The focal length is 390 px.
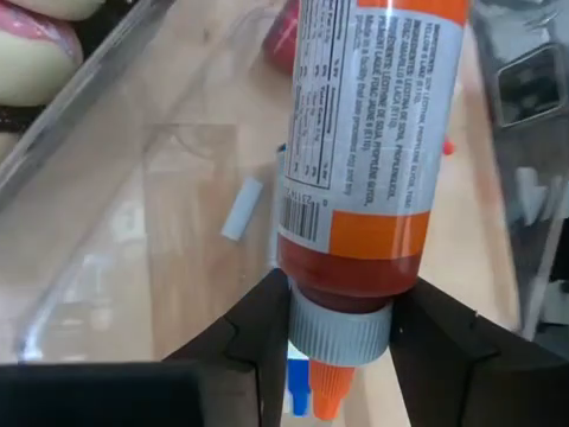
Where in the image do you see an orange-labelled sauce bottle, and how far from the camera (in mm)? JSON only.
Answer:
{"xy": [368, 141], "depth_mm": 77}

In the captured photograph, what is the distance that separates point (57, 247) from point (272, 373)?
139 mm

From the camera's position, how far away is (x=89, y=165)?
0.180 m

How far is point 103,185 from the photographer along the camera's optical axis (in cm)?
18.1

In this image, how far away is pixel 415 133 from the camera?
0.254 feet

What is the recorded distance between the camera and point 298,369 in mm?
181

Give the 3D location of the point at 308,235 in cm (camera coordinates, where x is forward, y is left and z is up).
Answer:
(8.5, -0.6, -0.5)

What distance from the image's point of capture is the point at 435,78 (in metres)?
0.076

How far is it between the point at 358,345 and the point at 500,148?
0.235 metres

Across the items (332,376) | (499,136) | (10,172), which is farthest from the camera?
(499,136)

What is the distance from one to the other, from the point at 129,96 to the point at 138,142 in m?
0.024

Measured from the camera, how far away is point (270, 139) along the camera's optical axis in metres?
0.216

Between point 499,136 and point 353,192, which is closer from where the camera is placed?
point 353,192

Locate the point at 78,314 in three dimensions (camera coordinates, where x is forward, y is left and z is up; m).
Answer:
(0.170, 0.089, -0.044)

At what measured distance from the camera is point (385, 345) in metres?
0.093

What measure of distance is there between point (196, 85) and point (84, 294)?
115mm

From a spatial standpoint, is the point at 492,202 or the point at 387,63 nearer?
the point at 387,63

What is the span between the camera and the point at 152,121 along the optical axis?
193 millimetres
